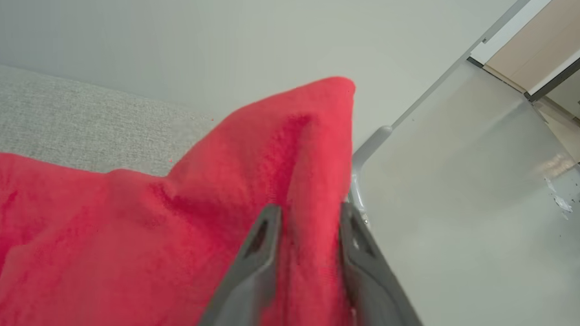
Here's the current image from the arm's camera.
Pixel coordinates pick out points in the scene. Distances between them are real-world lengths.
What's the distance between the spot at pixel column 335, row 38 and the spot at pixel column 163, row 29? A rough figure will do. Say it as you would aloud. Eleven inches
the depth at the spot at pixel column 335, row 38? A rough figure will do. Say it as you would aloud. Twenty-three inches
how far away is the spot at pixel column 293, row 1 from the camera in this shot
A rough figure will do. Say it as you would aloud. Twenty inches
Is it the case that the spot at pixel column 372, row 124 is closer to the camera than the spot at pixel column 163, row 29? Nope
Tell me which of the spot at pixel column 511, row 52 and the spot at pixel column 364, row 18 is more distant from the lens. The spot at pixel column 511, row 52
